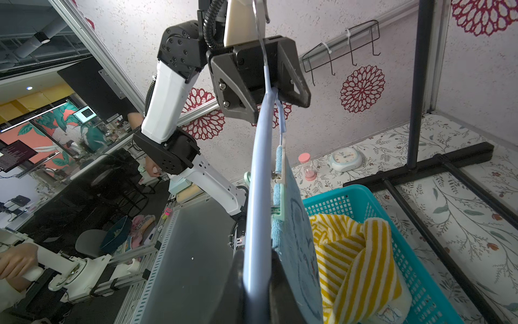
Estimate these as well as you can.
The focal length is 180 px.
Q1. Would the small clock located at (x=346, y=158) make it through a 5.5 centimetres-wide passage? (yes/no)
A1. No

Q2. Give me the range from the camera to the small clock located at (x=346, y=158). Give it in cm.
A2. 68 centimetres

